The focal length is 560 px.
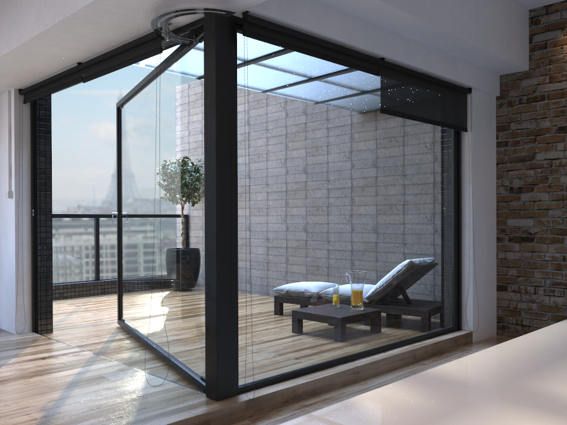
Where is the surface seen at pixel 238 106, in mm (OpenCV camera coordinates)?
(-247, -584, 3096)

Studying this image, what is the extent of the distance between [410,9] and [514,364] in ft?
9.98

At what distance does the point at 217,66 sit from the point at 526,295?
11.3 ft

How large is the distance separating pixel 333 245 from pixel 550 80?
2.57 m

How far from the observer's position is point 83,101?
41.2m

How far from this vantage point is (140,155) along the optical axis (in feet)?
14.8

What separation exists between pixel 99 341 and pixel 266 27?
2.88 metres

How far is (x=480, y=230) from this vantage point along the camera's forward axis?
4819 mm

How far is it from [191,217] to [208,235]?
43cm

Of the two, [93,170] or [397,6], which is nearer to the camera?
[397,6]

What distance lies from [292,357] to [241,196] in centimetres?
104

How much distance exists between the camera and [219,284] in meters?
2.93

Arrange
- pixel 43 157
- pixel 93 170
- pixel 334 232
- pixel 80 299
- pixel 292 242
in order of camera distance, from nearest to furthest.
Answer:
pixel 292 242
pixel 334 232
pixel 43 157
pixel 80 299
pixel 93 170

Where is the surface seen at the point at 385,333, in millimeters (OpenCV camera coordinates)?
(744, 882, 4050)

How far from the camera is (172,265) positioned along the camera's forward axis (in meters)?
3.70

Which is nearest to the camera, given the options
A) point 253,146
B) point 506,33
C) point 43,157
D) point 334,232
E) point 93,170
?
point 253,146

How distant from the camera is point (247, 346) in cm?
312

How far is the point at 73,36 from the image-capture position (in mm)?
3385

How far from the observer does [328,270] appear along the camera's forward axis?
11.8 ft

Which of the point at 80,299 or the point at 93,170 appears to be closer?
the point at 80,299

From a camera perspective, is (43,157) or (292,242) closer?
(292,242)

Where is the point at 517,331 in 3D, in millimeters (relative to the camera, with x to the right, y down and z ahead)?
(2053, 1049, 4885)

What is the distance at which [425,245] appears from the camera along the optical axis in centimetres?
443
